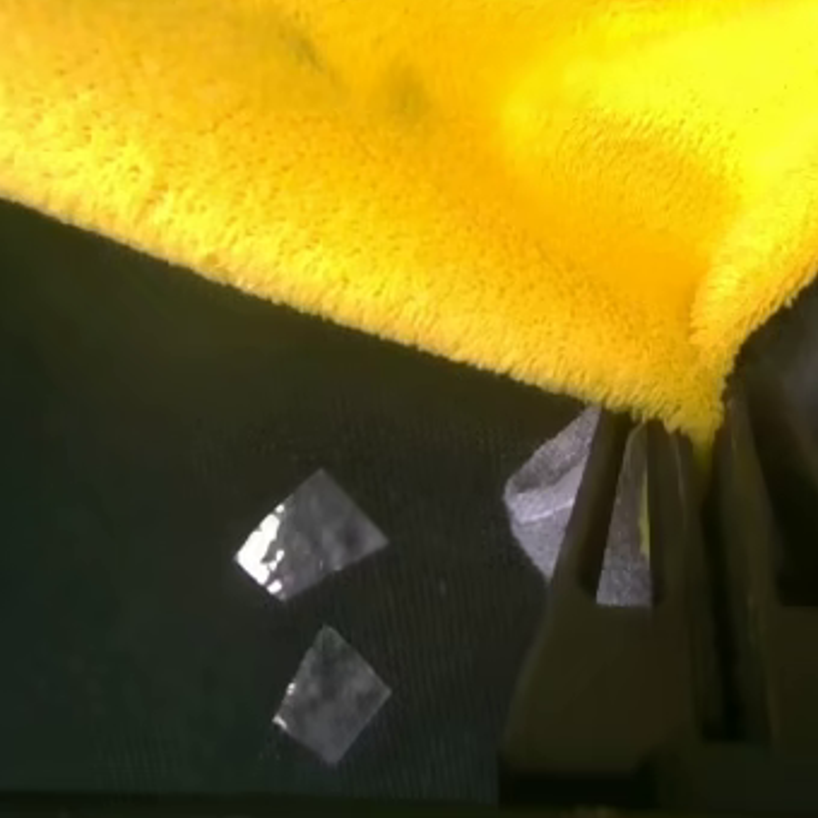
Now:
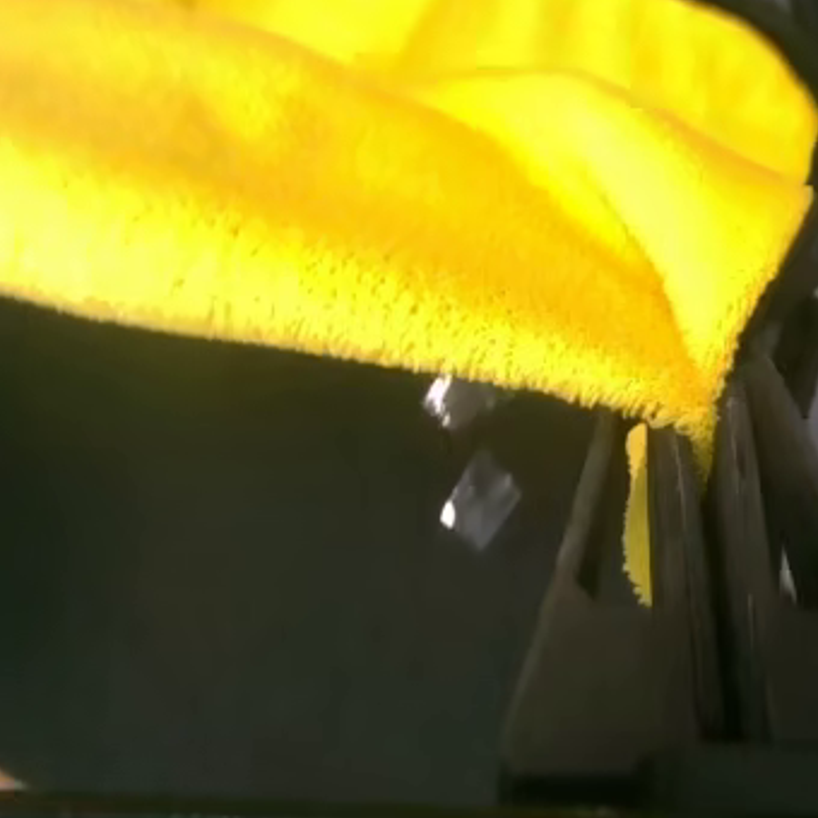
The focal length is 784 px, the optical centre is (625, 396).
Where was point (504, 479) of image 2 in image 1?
[367, 669]
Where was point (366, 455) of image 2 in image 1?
[157, 634]
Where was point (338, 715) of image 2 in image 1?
out of view
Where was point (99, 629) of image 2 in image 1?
out of view
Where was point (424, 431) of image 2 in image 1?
[244, 600]
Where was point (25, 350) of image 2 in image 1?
out of view
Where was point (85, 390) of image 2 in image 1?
out of view
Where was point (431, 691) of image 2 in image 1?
out of view
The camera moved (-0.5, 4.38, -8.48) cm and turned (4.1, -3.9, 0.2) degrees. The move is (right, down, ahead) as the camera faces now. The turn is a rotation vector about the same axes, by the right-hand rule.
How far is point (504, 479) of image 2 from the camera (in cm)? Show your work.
Same point in image 1: (367, 669)
Lens distortion: small
Without the rotation = (367, 669) rotated by (-4.1, 3.9, -0.2) degrees = (420, 728)
Shift in y = 728 - 479 = 249 px
Pixels from centre = 728 - 396 = 332 px
Depth = (focal length * move down - pixels from centre * move ahead) / shift = (784 * 4.38 - 332 * (-8.48)) / 249 = (3433.92 - (-2815.36)) / 249 = 6249.28 / 249 = 25.1 cm
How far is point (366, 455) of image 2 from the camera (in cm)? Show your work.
Same point in image 1: (157, 634)
Lens distortion: small
Without the rotation = (157, 634) rotated by (-4.1, 3.9, -0.2) degrees = (217, 688)
Shift in y = 688 - 455 = 233 px
Pixels from centre = 688 - 396 = 292 px
Depth = (focal length * move down - pixels from centre * move ahead) / shift = (784 * 4.38 - 292 * (-8.48)) / 233 = (3433.92 - (-2476.16)) / 233 = 5910.08 / 233 = 25.4 cm
